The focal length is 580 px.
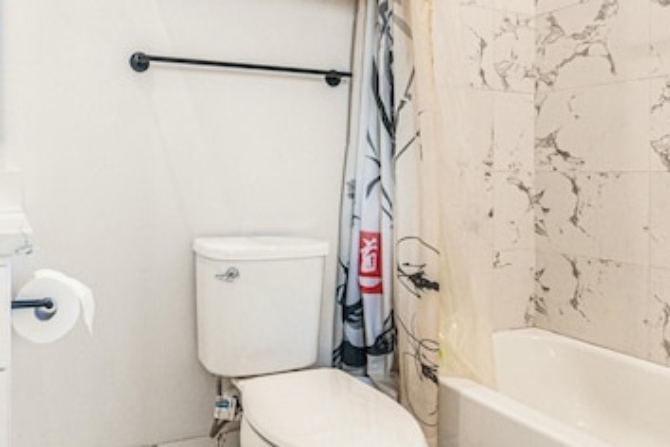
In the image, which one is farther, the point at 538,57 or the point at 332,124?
the point at 538,57

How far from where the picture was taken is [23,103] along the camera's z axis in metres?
1.43

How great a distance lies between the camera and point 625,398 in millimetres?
1986

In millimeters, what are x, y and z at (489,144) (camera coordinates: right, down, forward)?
(541, -286, 2179)

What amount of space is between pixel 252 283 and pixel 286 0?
896 millimetres

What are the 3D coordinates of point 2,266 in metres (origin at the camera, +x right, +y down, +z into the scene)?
(-0.55, 0.07, 0.91)

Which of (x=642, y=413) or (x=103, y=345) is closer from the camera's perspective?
(x=103, y=345)

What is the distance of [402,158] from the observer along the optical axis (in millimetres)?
1769

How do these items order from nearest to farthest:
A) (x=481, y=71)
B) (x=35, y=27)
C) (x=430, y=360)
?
1. (x=35, y=27)
2. (x=430, y=360)
3. (x=481, y=71)

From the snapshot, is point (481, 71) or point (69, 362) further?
point (481, 71)

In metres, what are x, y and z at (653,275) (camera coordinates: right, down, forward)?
(0.96, 0.16, 1.95)

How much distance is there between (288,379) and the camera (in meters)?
1.54

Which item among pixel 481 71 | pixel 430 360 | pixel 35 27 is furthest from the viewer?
pixel 481 71

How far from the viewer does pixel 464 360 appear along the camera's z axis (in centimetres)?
184

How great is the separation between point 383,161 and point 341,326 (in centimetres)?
54

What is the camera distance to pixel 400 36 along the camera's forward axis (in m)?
1.75

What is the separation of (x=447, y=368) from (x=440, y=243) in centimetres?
39

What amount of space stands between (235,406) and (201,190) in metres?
0.63

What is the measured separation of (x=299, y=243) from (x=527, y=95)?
115 centimetres

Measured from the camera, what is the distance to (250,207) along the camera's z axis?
5.84ft

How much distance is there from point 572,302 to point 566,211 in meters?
0.32

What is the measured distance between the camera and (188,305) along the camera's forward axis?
1.71 m

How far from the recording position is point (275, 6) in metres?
1.78
